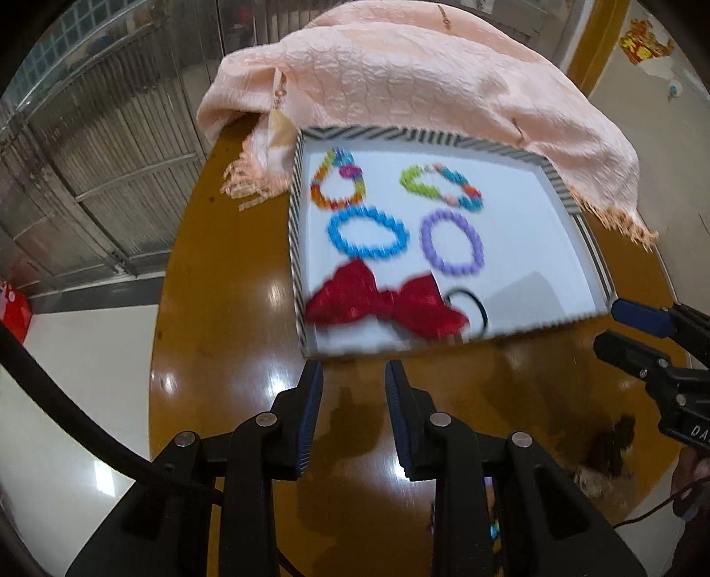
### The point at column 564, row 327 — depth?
21.8cm

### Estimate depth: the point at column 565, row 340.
21.3cm

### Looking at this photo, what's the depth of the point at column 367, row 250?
22.0cm

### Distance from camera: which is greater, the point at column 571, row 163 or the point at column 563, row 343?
The point at column 571, row 163

